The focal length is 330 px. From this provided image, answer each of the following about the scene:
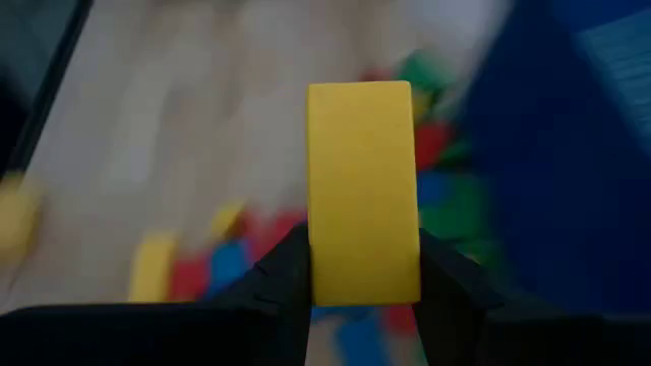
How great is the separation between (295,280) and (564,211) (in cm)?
19.8

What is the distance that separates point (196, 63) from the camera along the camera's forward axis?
40.4 cm

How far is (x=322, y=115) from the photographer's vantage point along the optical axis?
0.302 ft

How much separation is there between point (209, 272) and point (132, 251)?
0.088 meters

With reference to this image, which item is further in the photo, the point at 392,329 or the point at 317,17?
the point at 317,17

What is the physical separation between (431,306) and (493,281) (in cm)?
1.7

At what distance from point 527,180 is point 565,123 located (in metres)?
0.055

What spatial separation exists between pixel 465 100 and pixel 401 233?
30.5 centimetres

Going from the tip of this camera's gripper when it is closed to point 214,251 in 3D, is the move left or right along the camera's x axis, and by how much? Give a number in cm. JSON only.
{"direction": "left", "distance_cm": 10.2}

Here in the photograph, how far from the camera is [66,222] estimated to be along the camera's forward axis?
30.2 centimetres

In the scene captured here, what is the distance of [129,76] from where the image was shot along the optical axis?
1.276 ft

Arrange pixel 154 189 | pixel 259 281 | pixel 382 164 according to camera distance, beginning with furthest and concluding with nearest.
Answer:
pixel 154 189 → pixel 382 164 → pixel 259 281

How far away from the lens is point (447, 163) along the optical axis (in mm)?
322

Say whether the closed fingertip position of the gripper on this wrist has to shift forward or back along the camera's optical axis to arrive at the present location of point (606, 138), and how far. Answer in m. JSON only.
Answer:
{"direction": "forward", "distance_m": 0.053}

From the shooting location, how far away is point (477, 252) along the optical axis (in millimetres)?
276

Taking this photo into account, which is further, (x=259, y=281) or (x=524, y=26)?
(x=524, y=26)

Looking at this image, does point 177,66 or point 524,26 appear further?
point 177,66

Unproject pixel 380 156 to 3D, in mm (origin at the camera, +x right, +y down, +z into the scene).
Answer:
(14, -8, 89)

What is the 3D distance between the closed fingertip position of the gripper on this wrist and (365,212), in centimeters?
2.4

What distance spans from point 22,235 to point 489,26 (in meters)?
0.587

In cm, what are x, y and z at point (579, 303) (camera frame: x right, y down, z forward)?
(14.4, 6.8, 18.7)

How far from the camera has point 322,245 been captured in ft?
0.287

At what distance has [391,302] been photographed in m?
0.085

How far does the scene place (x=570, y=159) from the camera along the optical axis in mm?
191

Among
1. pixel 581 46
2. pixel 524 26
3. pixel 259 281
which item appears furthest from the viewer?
pixel 524 26

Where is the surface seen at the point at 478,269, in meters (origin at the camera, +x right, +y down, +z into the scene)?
(0.034, 0.019, 0.074)

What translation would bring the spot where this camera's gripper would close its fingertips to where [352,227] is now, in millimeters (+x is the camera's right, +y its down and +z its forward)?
(-4, -7, -22)
